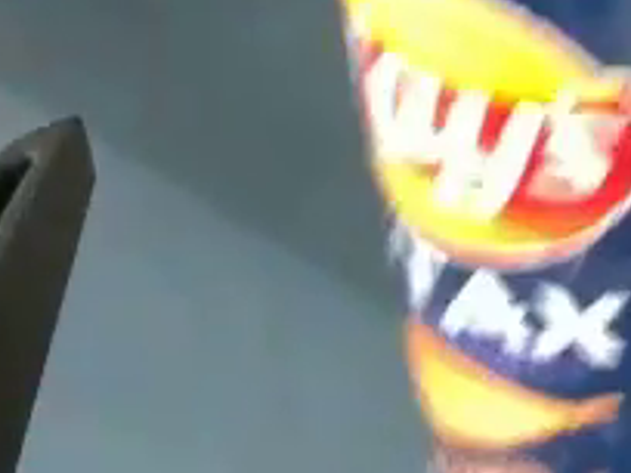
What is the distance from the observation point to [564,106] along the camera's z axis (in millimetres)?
109

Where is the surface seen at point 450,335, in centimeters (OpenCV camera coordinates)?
(2.2, 1.6, 16.4)

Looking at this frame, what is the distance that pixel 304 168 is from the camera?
0.348 metres

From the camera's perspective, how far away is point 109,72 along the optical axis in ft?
1.288

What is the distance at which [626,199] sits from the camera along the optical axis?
0.122m

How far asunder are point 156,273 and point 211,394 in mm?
50

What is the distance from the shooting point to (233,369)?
0.302 meters

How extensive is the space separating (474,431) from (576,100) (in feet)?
0.308

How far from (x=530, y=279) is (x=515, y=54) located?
4.3 cm

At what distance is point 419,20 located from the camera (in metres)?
0.108

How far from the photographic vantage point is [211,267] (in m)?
0.327

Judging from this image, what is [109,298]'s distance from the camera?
326mm

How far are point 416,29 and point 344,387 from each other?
19.4cm

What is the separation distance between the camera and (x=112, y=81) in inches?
15.35

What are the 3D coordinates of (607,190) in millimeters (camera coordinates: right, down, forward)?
(36, -6, 120)

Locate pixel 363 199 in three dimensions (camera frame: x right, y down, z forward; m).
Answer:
(0.017, -0.012, 0.335)

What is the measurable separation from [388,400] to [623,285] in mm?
156
